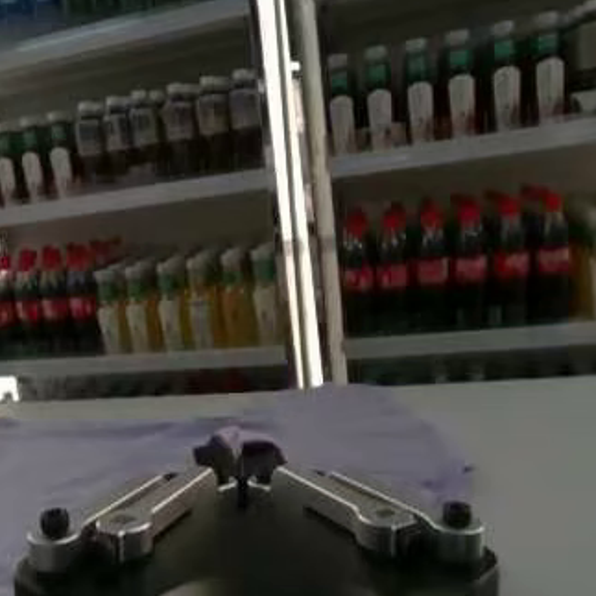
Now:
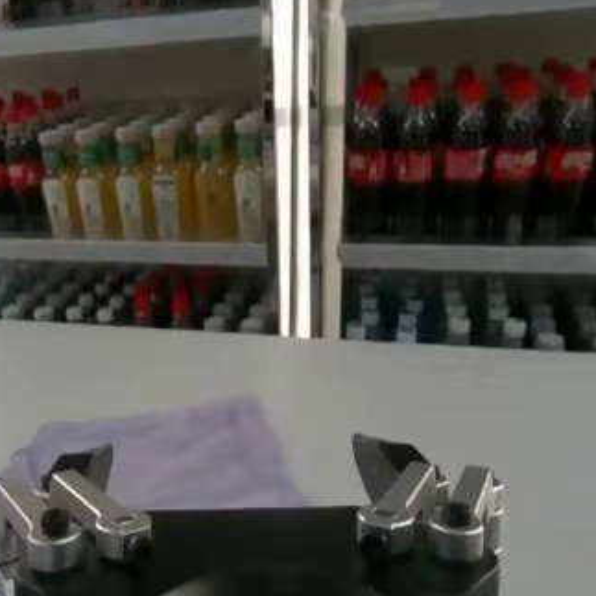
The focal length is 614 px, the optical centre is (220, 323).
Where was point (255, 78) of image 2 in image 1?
[263, 219]
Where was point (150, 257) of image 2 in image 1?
[188, 364]
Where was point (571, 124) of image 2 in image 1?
[508, 235]
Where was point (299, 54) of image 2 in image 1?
[296, 200]
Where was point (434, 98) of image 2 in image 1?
[403, 224]
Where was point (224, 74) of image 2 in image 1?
[235, 221]
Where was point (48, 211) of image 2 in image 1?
[103, 333]
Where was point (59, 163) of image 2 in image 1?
[112, 294]
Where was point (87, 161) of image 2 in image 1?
[134, 291]
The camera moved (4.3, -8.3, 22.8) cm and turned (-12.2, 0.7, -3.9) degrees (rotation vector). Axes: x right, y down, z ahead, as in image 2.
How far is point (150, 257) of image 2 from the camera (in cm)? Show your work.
Match in image 1: (188, 364)
Lens distortion: small
With the camera's turn undone = (188, 364) rotated by (12.2, -0.7, 3.9) degrees = (182, 230)
Shift in x = 182 − 150 = 32 px
Pixels from centre = 182 − 220 = -38 px
Depth = (focal length × move right − pixels from centre × move ahead) ÷ shift = (614 × 4.3 − (-38) × 22.8) ÷ 32 = (2640.2 − (-866.4)) ÷ 32 = 3506.6 ÷ 32 = 109.6 cm
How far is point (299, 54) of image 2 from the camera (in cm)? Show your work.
Match in image 1: (296, 200)
Lens distortion: small
With the camera's turn undone = (296, 200) rotated by (12.2, -0.7, 3.9) degrees = (307, 62)
Shift in x = 307 − 299 = 8 px, too small to triangulate
Depth ≈ 81.4 cm
